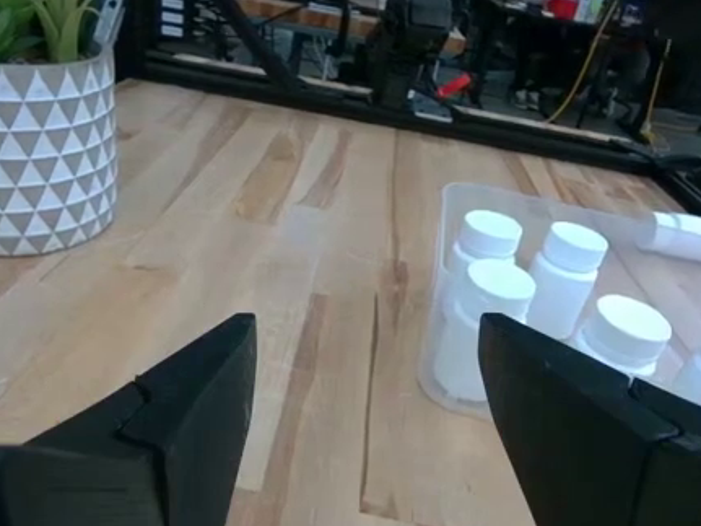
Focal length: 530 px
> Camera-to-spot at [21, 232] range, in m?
0.331 m
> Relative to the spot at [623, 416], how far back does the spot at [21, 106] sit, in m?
0.224 m
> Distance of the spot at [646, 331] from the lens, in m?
0.254 m
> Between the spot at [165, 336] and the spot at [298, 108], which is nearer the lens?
The spot at [165, 336]
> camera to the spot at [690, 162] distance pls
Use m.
0.721 m
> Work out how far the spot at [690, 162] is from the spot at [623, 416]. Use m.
0.796 m
